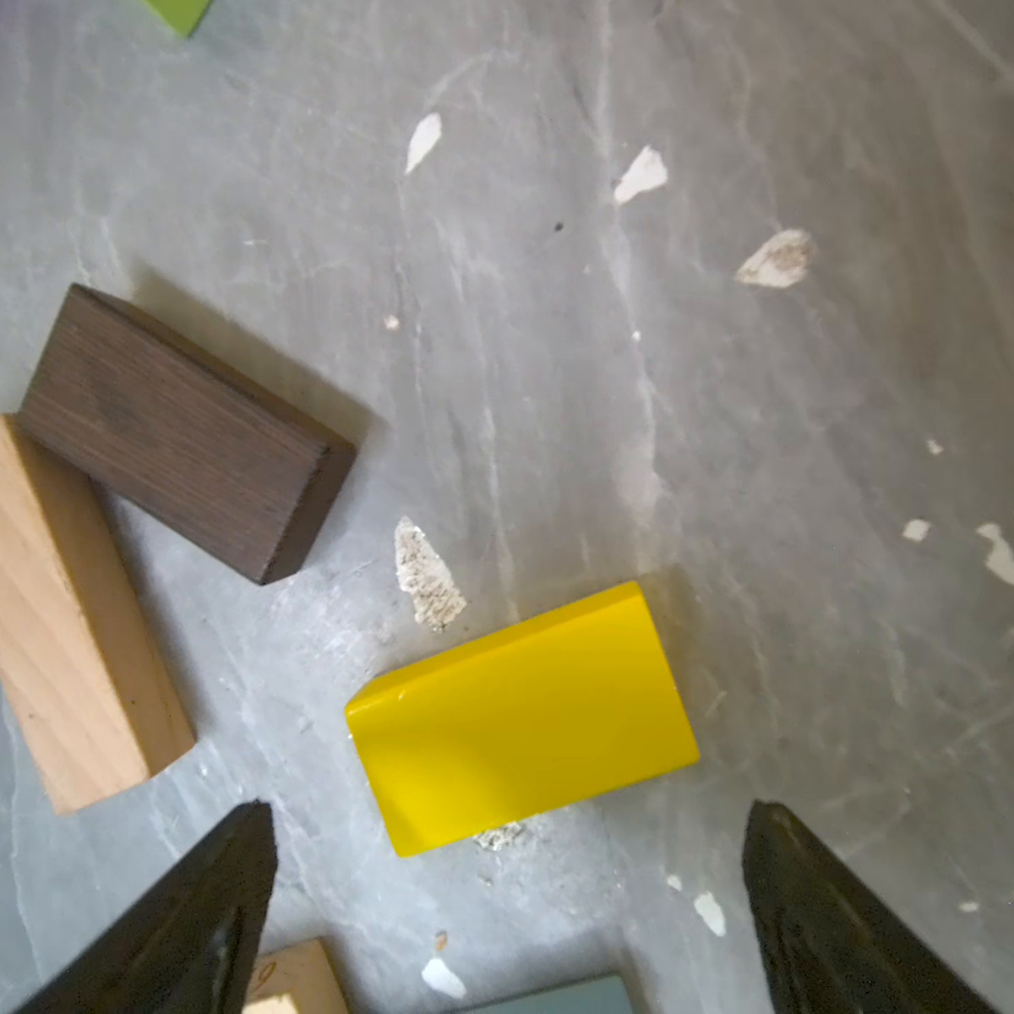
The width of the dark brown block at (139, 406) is 3.0 cm.
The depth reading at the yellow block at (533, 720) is 10.2 cm.
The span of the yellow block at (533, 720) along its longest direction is 5.8 cm.
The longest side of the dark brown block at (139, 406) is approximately 6.0 cm.
